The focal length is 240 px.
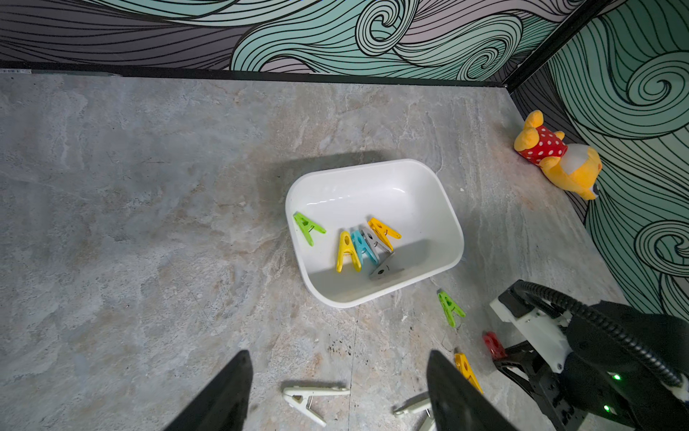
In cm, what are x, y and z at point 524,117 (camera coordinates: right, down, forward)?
(52.9, -27.4, 68.9)

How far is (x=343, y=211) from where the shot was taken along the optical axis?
0.381 meters

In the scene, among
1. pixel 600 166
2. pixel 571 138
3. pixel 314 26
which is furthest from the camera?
pixel 571 138

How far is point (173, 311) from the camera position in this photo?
275 mm

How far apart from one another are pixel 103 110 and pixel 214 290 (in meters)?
0.279

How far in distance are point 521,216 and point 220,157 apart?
22.90 inches

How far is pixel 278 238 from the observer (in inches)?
13.34

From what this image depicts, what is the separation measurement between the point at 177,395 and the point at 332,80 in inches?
20.68

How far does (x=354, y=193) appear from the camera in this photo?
39.0cm

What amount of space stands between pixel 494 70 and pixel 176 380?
3.015 ft

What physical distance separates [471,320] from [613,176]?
0.516 m

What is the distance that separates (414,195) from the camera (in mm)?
424

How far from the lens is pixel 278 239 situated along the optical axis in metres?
0.338

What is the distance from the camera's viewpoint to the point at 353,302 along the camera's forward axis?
271 millimetres

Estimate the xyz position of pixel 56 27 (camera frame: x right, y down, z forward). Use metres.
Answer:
(-0.368, -0.236, 0.314)

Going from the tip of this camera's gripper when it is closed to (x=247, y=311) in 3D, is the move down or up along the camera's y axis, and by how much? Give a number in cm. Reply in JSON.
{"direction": "down", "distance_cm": 5.5}

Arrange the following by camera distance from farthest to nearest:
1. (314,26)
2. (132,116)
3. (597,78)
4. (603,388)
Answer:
(597,78), (314,26), (132,116), (603,388)

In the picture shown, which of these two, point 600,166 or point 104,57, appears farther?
point 600,166

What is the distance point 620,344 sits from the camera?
19.3 centimetres

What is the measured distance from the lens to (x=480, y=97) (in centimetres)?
61.9

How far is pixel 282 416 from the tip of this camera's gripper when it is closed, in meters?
0.245

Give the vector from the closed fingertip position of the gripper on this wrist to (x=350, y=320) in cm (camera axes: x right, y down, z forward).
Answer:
(1.4, 7.8, 23.5)

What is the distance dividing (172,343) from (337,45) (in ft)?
1.701

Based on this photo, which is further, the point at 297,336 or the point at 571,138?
the point at 571,138

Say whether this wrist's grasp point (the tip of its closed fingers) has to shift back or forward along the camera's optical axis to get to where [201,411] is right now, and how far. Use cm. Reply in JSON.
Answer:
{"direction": "back", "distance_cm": 3.2}

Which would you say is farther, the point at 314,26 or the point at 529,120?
the point at 529,120

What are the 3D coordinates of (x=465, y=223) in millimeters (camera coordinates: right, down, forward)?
(236, 7, 450)
